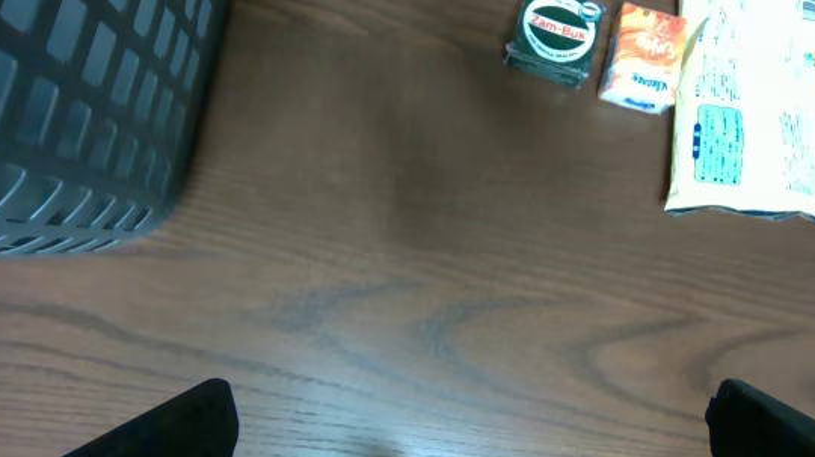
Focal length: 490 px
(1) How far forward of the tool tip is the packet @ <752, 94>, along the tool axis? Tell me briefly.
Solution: The packet @ <752, 94>: 30.4 cm.
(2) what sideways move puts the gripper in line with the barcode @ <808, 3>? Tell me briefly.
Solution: Estimate: 26.4 cm right.
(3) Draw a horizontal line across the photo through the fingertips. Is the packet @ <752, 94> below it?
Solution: No.
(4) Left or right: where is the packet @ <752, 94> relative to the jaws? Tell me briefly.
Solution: Should be right.
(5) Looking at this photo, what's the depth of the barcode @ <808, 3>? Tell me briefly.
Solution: Depth: 37.7 cm.
